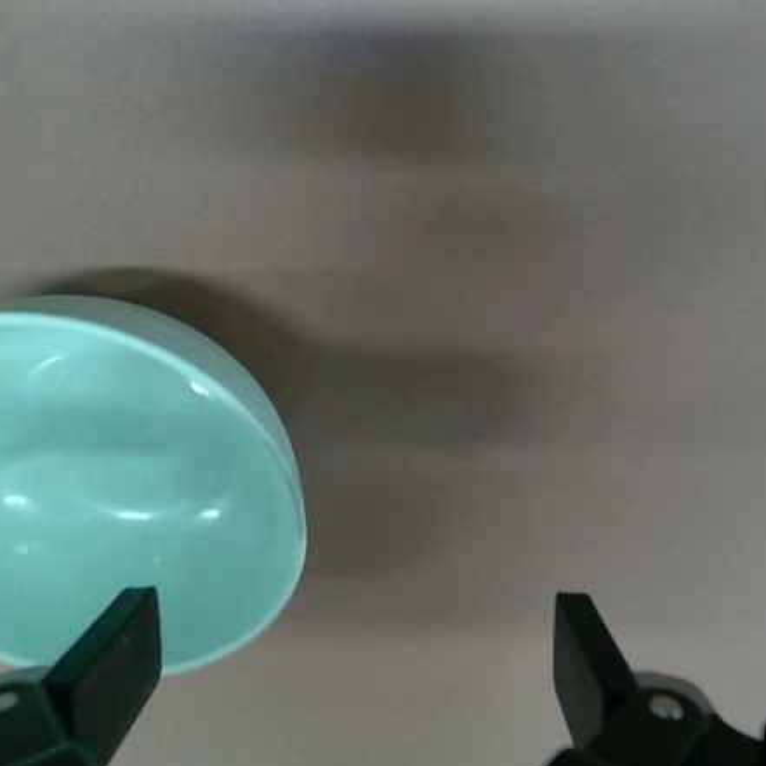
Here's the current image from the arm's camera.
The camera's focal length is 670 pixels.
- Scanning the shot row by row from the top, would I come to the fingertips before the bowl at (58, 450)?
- No.
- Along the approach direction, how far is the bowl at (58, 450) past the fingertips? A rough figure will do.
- Close to 0.08 m.
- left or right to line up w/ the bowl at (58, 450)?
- Left, as far as I can tell.
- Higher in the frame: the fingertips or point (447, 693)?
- In the frame, the fingertips appear higher than point (447, 693).
